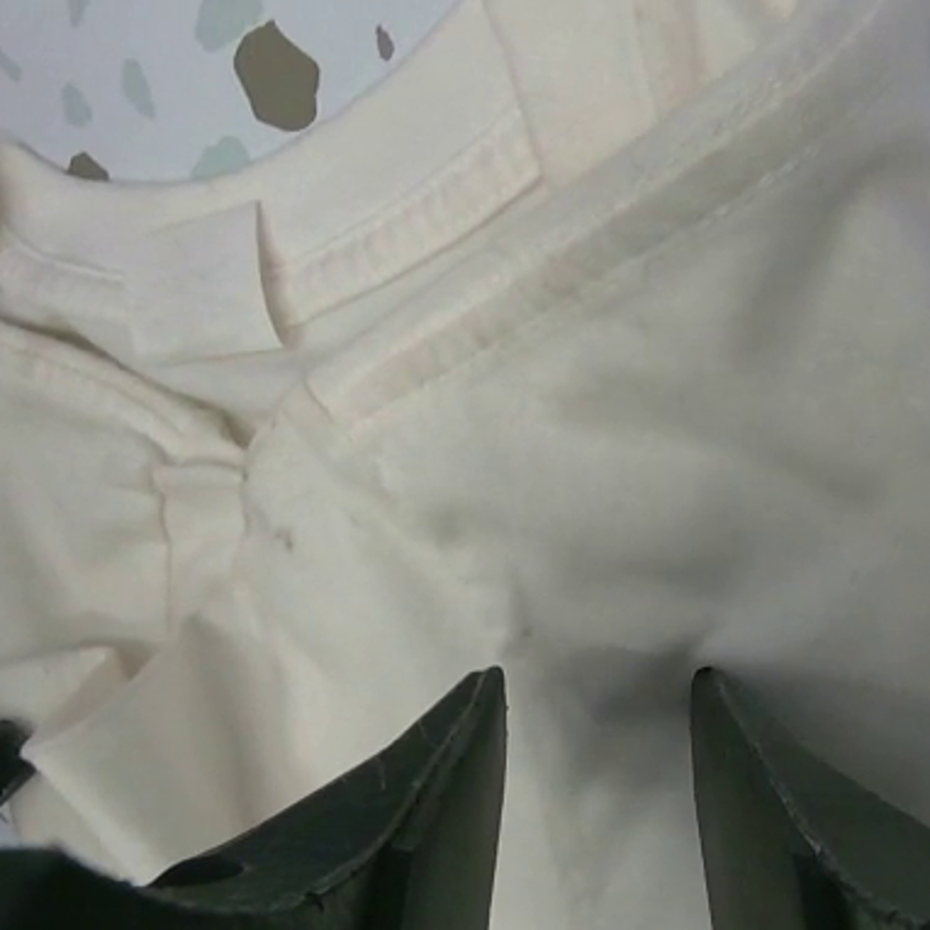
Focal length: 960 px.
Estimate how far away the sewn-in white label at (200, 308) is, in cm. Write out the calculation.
True span ≈ 2.7 cm
Endpoints: (185, 221), (209, 355)
Apparent span = sqrt((209 - 185)^2 + (355 - 221)^2) = 136 px
Depth = focal length * true span / apparent span = 960 * 2.7 / 136 = 19.1 cm
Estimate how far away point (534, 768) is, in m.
0.16
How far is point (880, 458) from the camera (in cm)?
12.1
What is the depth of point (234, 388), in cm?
18.1
